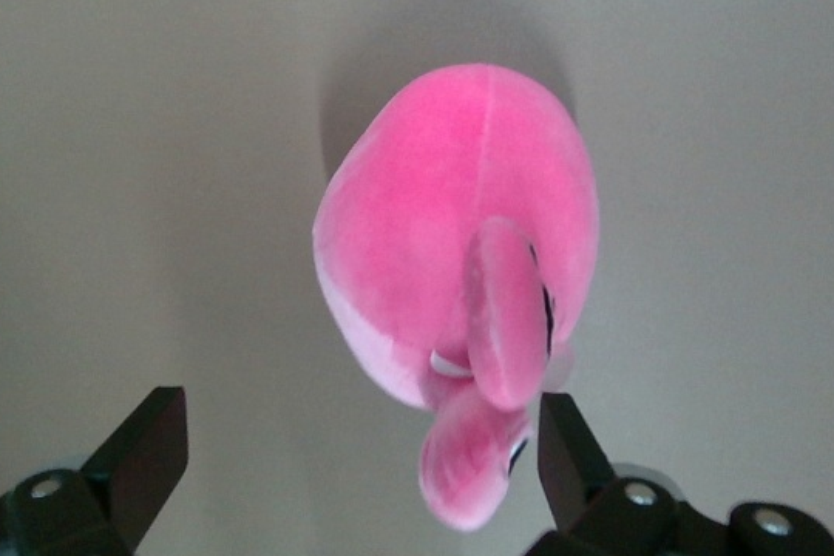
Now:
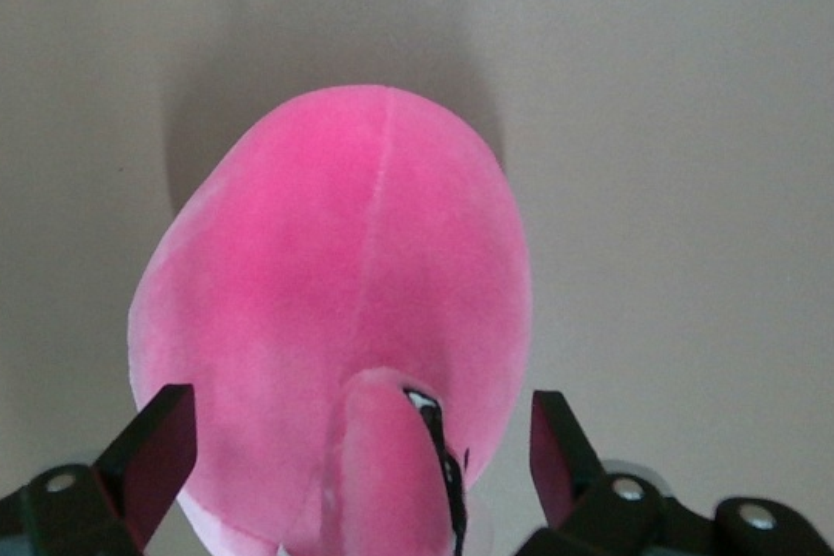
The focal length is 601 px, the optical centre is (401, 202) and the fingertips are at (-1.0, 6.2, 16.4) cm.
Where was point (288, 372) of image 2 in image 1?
[435, 237]
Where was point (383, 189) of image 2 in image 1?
[490, 127]
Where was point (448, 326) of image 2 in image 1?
[543, 211]
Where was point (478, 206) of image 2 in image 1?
[555, 139]
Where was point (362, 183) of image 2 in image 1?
[475, 124]
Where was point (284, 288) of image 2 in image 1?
[429, 187]
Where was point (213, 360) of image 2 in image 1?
[386, 235]
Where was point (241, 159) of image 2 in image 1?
[391, 114]
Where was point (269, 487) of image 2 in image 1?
[426, 311]
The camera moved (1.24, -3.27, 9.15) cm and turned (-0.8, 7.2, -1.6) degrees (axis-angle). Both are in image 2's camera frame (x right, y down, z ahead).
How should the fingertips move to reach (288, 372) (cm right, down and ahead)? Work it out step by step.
In image 1: (435, 237)
Lens distortion: small
Without the rotation = (435, 237) rotated by (0.8, -7.2, 1.6) degrees = (359, 228)
Disparity in y = 228 - 372 = -144 px
Pixels from centre = 228 - 202 = 26 px
Depth = (focal length * move down - pixels from centre * move ahead) / disparity = (601 * (-3.27) - 26 * 9.15) / (-144) = (-1965.27 - 237.9) / (-144) = -2203.17 / (-144) = 15.3 cm
Right of the camera = (x - centre x) * depth / focal length = (288 - 401) * 15.3 / 601 = -2.9 cm
Down from the camera = (y - centre y) * depth / focal length = (372 - 202) * 15.3 / 601 = 4.3 cm
Offset = (right, down, depth) - fingertips = (-2.9, 4.3, 15.3) - (-1.0, 6.2, 16.4) = (-1.9, -1.9, -1.1) cm
Between the fingers? no
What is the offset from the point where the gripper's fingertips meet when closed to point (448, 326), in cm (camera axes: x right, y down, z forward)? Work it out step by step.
In image 1: (543, 211)
Lens distortion: small
Without the rotation = (543, 211) rotated by (0.8, -7.2, 1.6) degrees = (465, 205)
Disparity in y = 205 - 326 = -121 px
Pixels from centre = 205 - 202 = 3 px
Depth = (focal length * move down - pixels from centre * move ahead) / disparity = (601 * (-3.27) - 3 * 9.15) / (-121) = (-1965.27 - 27.45) / (-121) = -1992.72 / (-121) = 16.5 cm
Right of the camera = (x - centre x) * depth / focal length = (448 - 401) * 16.5 / 601 = 1.3 cm
Down from the camera = (y - centre y) * depth / focal length = (326 - 202) * 16.5 / 601 = 3.4 cm
Offset = (right, down, depth) - fingertips = (1.3, 3.4, 16.5) - (-1.0, 6.2, 16.4) = (2.3, -2.8, 0.1) cm
Between the fingers? no
